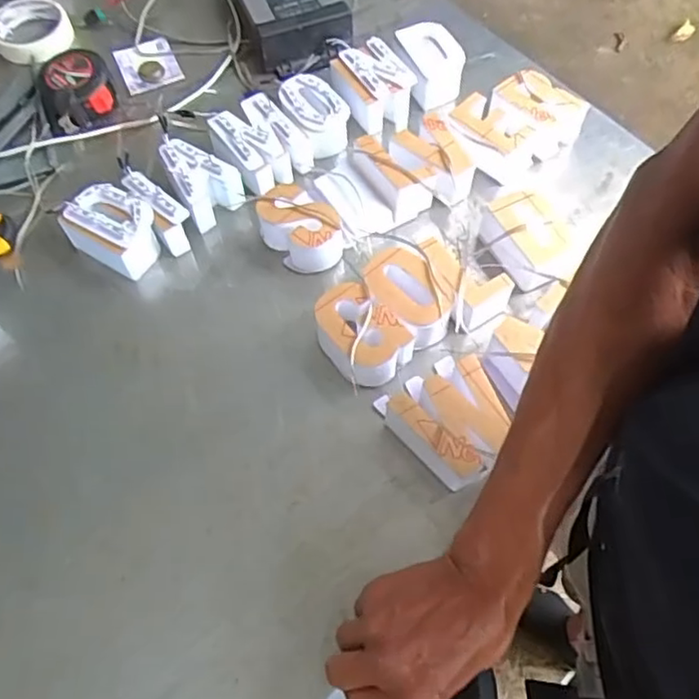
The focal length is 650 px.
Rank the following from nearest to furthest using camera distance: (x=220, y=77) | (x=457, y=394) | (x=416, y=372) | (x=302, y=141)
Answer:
(x=457, y=394) < (x=416, y=372) < (x=302, y=141) < (x=220, y=77)

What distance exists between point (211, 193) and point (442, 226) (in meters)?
0.24

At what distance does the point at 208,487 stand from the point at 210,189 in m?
0.30

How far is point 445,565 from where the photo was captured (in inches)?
16.13

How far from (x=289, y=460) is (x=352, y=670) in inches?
7.32

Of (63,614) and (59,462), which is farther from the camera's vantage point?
(59,462)

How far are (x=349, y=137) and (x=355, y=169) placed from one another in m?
0.06

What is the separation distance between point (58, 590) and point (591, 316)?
44.2cm

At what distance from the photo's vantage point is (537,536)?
15.25 inches

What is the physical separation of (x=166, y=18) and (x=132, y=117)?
0.15m

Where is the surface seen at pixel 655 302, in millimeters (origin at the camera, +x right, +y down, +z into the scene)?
(166, -26, 354)

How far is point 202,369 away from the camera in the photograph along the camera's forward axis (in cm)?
59.1

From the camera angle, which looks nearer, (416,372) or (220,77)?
(416,372)

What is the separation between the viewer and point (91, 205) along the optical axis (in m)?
0.62

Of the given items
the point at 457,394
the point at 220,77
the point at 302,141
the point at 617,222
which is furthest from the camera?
the point at 220,77

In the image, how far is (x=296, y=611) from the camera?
49.7 centimetres

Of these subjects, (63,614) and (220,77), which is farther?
(220,77)

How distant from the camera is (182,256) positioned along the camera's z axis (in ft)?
2.13

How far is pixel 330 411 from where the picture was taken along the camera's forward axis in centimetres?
57.4

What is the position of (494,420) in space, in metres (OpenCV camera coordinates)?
(0.114, 0.056, 0.513)

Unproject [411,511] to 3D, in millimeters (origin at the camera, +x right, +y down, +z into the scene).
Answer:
(51, 132, 530)

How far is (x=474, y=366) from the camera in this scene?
1.771 ft

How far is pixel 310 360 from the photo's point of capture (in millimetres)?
599
